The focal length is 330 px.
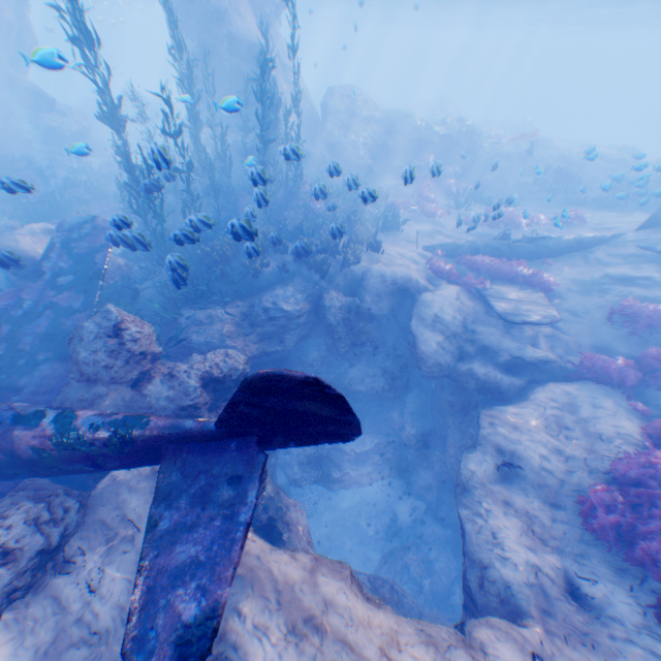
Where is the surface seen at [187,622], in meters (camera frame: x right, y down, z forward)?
(-1.43, 2.91, 3.30)

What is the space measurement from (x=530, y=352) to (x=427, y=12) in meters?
51.5

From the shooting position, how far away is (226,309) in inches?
431

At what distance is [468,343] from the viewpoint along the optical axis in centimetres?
1104

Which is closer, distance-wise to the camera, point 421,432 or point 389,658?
point 389,658

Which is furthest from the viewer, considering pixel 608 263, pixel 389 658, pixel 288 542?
pixel 608 263

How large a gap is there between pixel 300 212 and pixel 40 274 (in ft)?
33.8

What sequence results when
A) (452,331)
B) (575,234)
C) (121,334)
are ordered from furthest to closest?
(575,234), (452,331), (121,334)

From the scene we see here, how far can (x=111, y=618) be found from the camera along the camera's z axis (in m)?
4.42

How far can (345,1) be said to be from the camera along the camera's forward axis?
37.8 metres

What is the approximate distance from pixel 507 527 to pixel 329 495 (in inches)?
504

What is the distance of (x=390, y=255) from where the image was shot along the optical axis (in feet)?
46.7

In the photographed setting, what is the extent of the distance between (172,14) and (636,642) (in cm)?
1996

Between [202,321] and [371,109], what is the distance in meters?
22.1

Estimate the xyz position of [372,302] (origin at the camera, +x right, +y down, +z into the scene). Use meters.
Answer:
(1.60, -1.09, 12.63)

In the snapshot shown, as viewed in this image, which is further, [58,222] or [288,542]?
[58,222]

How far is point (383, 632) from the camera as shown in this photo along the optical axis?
454cm

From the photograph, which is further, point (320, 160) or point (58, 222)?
point (320, 160)

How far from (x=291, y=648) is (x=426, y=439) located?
34.0ft

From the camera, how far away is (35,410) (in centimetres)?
530

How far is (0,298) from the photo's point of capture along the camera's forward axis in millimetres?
9477

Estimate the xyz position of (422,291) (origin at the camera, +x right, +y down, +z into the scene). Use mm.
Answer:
(3551, -1488, 12695)

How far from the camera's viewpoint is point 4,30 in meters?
20.4
